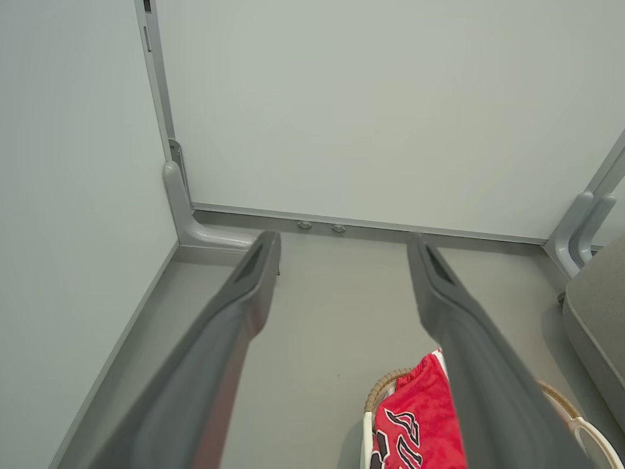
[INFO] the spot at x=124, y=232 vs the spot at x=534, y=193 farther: spot at x=534, y=193
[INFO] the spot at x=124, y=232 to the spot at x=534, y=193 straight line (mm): 839
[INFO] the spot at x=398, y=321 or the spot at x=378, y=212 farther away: spot at x=378, y=212
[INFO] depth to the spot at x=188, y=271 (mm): 719
